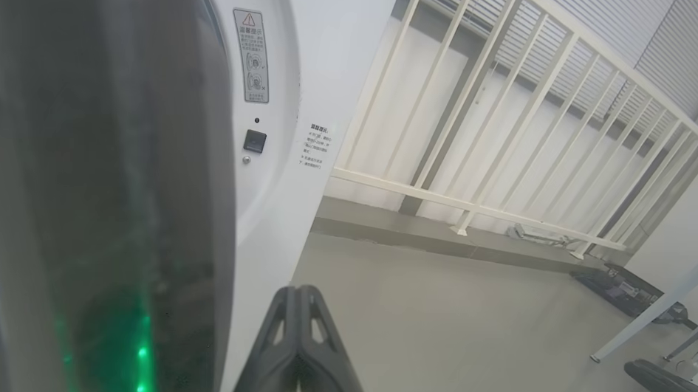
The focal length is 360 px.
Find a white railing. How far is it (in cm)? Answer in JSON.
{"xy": [583, 161], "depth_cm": 168.4}
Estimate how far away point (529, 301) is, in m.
1.472
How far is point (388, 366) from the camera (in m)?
0.854
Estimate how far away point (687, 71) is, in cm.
183.0
